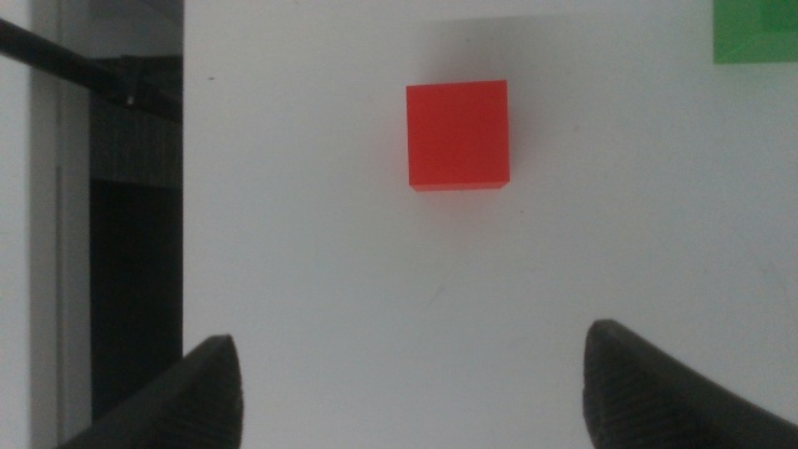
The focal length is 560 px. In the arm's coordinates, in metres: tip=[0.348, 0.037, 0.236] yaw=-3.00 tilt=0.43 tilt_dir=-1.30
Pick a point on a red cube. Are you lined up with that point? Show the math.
Red cube: at (460, 135)
Spot straight below the gripper: (431, 300)
Offset right in the image ≈ 0.017 m
Offset up in the image ≈ 0.082 m
Image right, in the arm's axes = (cos(yaw), sin(yaw)) = (cos(-3.00), sin(-3.00)) = (-0.990, -0.141)
Image up, in the arm's axes = (-sin(yaw), cos(yaw)) = (0.141, -0.990)
Move = offset right × image right + offset up × image up = 0.017 × (-0.990, -0.141) + 0.082 × (0.141, -0.990) = (-0.005, -0.084) m
Goal = tip + move = (0.348, 0.037) + (-0.005, -0.084) = (0.343, -0.047) m
Length of the move = √((-0.005)² + (-0.084)²) = 0.084 m
Lined up (within 0.02 m)? 0.084 ≥ 0.02, so no
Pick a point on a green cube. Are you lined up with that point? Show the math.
Green cube: at (754, 31)
Spot straight below the gripper: (431, 300)
Offset right in the image ≈ 0.160 m
Offset up in the image ≈ 0.128 m
Image right, in the arm's axes = (cos(yaw), sin(yaw)) = (cos(-3.00), sin(-3.00)) = (-0.990, -0.141)
Image up, in the arm's axes = (-sin(yaw), cos(yaw)) = (0.141, -0.990)
Move = offset right × image right + offset up × image up = 0.160 × (-0.990, -0.141) + 0.128 × (0.141, -0.990) = (-0.140, -0.149) m
Goal = tip + move = (0.348, 0.037) + (-0.140, -0.149) = (0.208, -0.112) m
Length of the move = √((-0.140)² + (-0.149)²) = 0.204 m
Lined up (within 0.02 m)? 0.204 ≥ 0.02, so no
